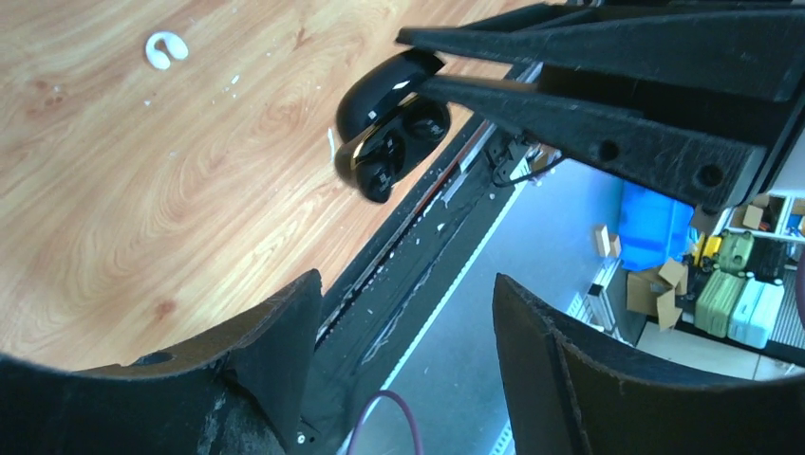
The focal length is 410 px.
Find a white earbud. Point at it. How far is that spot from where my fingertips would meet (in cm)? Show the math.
Where the fingertips would meet: pixel (405, 279), depth ≈ 14.9 cm
White earbud: pixel (175, 45), depth ≈ 30.0 cm
Forward = object depth - fingertip depth = 30.0 - 14.9 = 15.1 cm
Right of the fingertips ≈ -17.2 cm
Down from the fingertips ≈ -15.5 cm
Straight-line distance = √(forward² + right² + down²) = √(15.1² + (-17.2)² + (-15.5)²) = 27.6 cm
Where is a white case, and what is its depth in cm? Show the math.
Location: (753, 319)
Edge pixels: (745, 343), (765, 284)
Apparent size = √((765 - 745)² + (343 - 284)²) = 62 px
Real size ≈ 51.4 cm
Distance from the camera = focal length · real size / apparent size = 410 · 51.4 / 62 = 339.9 cm
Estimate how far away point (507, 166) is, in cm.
60.9
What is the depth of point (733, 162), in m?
0.12
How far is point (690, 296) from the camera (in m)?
3.48
